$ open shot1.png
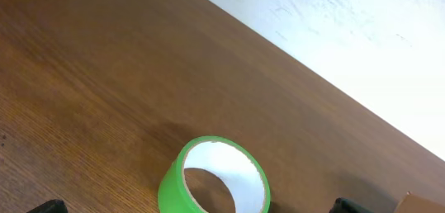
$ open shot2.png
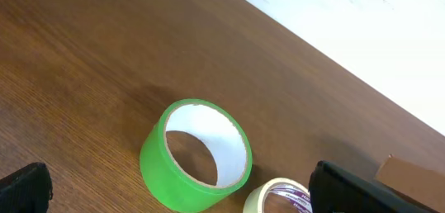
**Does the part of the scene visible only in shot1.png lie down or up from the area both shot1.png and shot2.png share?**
up

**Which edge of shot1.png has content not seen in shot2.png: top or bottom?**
top

